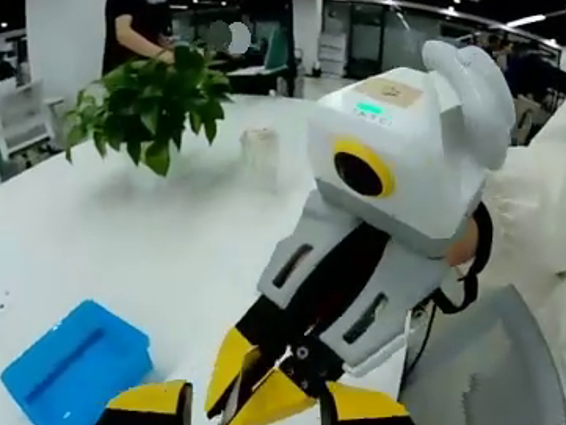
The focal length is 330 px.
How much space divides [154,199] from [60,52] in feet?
8.375

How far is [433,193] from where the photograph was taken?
4.12 inches

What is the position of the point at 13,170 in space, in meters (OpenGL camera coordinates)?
(-2.070, 0.345, -1.920)

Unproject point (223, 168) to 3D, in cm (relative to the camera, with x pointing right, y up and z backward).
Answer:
(-15.6, 11.6, -85.7)

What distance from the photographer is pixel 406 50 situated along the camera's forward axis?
4.885 meters

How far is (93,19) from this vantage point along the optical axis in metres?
2.011

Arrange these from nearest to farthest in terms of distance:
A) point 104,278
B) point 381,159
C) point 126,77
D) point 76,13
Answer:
point 381,159
point 104,278
point 126,77
point 76,13

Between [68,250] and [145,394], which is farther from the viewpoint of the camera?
[68,250]

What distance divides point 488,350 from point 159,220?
0.605 meters

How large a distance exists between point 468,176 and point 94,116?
27.27 inches

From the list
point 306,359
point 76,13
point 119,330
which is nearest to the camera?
point 306,359

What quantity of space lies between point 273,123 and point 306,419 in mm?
1084

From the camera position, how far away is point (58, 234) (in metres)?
0.576

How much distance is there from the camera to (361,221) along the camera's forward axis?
0.524ft

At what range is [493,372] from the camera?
260 mm

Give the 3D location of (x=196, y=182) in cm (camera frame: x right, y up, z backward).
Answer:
(-20.9, 7.3, -78.4)

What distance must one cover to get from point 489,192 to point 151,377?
398 mm

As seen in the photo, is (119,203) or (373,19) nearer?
(119,203)

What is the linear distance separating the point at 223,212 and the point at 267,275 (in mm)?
512

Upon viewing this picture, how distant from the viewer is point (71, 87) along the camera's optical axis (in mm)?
2283

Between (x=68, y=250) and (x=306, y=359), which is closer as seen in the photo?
(x=306, y=359)

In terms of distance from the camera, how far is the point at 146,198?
713 millimetres

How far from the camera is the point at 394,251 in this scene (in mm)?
145
